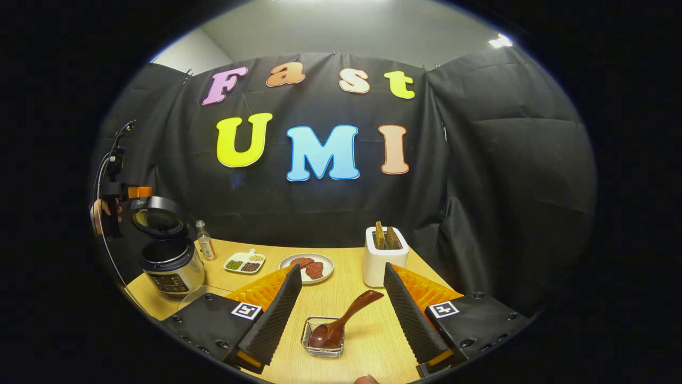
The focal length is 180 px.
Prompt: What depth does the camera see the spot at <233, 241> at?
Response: 30.8 inches

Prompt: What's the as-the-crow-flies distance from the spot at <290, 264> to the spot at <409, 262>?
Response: 18.1 inches

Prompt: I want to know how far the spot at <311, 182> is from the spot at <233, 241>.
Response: 23.6 inches

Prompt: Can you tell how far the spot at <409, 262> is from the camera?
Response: 22.0 inches

